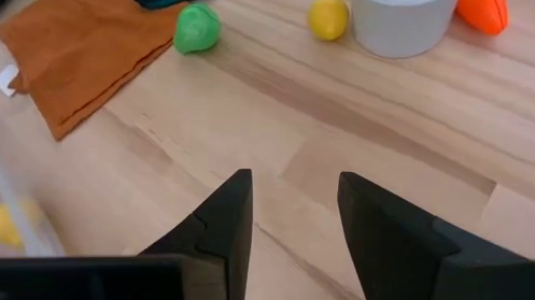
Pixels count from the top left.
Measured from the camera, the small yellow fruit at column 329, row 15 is 14 inches away.
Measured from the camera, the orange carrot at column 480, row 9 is 12 inches away.
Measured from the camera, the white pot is 12 inches away.
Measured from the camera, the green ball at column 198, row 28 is 15 inches away.
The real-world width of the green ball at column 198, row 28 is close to 2 inches.
